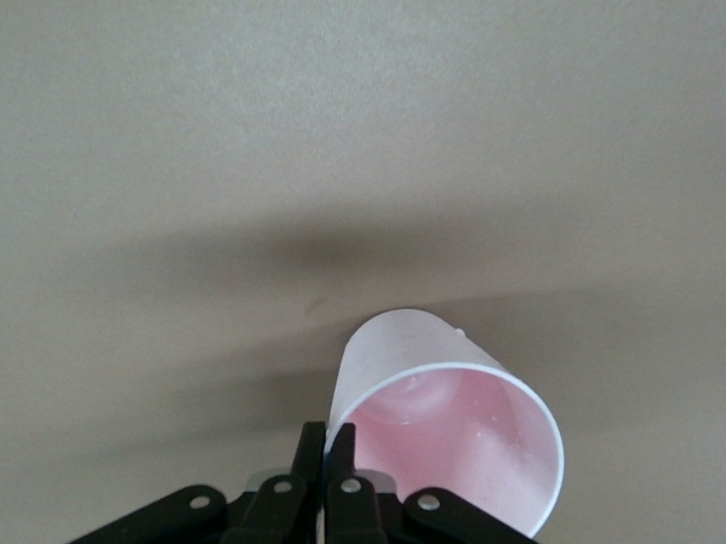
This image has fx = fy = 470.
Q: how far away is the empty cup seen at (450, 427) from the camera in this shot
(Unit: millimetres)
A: Somewhere near 209 millimetres.
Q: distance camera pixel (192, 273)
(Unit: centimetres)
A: Somewhere near 20.4 centimetres.
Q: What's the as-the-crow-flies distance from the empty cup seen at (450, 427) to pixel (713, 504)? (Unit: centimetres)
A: Around 16.5 centimetres, point to point.
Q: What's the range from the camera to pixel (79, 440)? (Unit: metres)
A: I'd say 0.220 metres.
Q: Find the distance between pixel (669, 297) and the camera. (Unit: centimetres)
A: Depth: 22.1 centimetres.
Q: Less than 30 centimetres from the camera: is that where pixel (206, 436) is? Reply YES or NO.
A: YES
